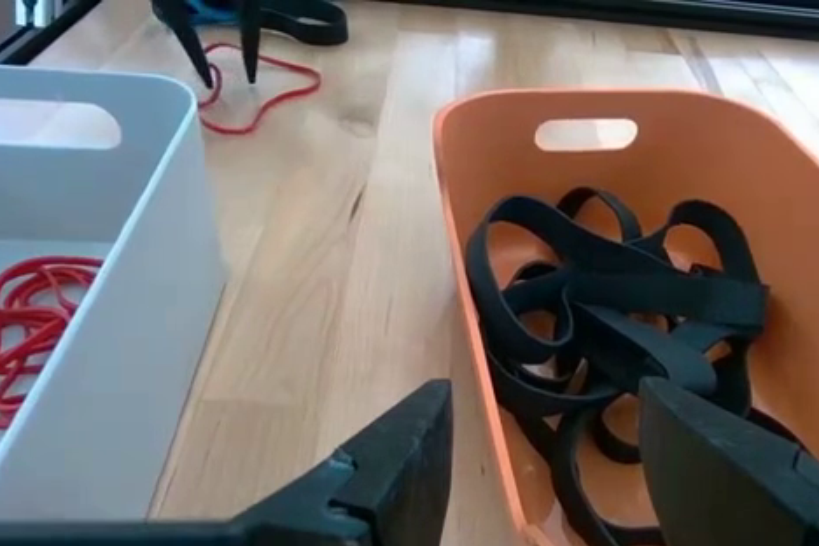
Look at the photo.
Question: To center the gripper on the white basket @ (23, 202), go left or right?
Answer: Left.

Question: For this image, determine the depth of the white basket.
Answer: 0.242 m.

Question: Looking at this wrist-camera photo, should the end effector go up or down to be pointed right at the white basket?
Answer: Up.

